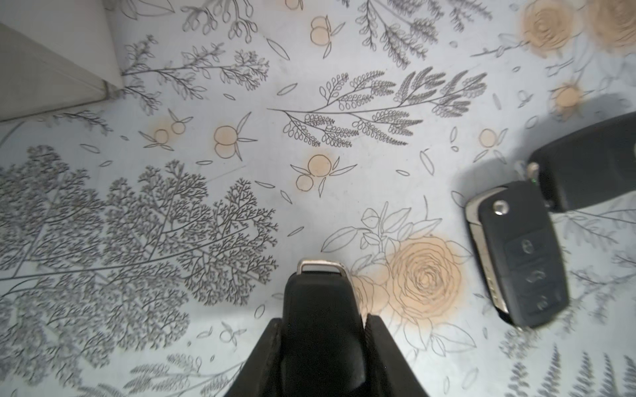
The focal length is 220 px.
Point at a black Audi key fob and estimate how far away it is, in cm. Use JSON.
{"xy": [517, 247], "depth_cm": 10.2}
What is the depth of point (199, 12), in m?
0.108
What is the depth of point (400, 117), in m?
0.114
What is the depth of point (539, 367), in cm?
12.2
